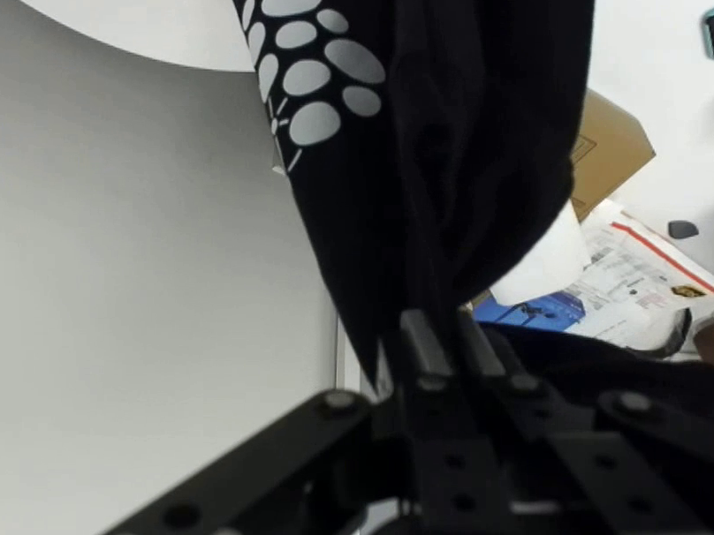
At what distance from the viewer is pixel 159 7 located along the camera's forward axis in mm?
782

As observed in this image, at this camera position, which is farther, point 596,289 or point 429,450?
point 596,289

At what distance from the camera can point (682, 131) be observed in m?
0.915

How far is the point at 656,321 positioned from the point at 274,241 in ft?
2.206

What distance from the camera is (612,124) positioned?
834 mm

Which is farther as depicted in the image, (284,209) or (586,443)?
(284,209)

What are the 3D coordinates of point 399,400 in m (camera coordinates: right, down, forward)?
(0.008, 0.026, 0.129)

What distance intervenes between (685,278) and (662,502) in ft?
3.530

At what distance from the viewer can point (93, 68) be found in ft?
3.691

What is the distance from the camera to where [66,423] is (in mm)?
743

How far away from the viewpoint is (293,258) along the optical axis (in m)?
1.127

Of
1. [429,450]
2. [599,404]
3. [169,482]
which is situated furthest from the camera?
[169,482]

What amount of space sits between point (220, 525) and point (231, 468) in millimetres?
14

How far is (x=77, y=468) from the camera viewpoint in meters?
0.718

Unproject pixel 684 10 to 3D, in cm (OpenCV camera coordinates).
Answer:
(38.3, -30.2, 79.7)

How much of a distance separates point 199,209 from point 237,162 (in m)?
0.172

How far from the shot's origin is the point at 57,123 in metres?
1.007

